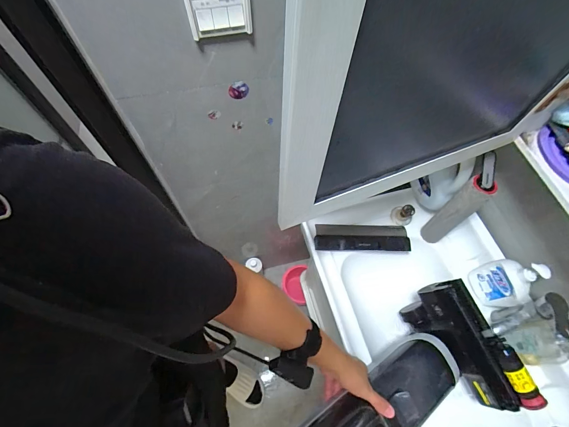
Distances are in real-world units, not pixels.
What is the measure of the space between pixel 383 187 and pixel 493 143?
22.7cm

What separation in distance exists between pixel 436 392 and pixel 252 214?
0.645 metres

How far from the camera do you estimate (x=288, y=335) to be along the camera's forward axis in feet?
1.551

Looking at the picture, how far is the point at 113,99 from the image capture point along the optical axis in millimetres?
480

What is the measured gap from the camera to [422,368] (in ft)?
1.986

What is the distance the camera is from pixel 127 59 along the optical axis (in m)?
0.438

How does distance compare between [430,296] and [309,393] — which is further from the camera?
[309,393]

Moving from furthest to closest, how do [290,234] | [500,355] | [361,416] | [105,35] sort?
[290,234]
[500,355]
[361,416]
[105,35]

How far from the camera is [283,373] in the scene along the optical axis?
1.541 feet

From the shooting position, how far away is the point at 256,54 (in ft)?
1.568

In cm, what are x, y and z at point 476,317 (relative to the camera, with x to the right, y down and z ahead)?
(42.9, 23.2, 66.1)

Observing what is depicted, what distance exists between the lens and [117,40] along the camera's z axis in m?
0.412

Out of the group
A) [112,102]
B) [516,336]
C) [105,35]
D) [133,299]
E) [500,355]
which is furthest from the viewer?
[516,336]

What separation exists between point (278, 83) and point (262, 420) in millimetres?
1306

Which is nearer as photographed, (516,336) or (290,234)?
(516,336)

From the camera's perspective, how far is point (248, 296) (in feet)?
1.319

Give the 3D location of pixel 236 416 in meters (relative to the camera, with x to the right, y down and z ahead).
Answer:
(-0.202, 0.854, 1.248)

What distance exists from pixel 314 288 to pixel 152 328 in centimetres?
88.9

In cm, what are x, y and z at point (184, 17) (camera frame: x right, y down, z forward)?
(-13.5, -26.3, 39.8)

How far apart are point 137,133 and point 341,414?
0.641 meters

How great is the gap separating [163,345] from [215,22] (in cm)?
42.0

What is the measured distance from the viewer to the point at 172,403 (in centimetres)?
31.0

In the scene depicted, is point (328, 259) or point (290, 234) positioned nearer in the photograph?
point (328, 259)
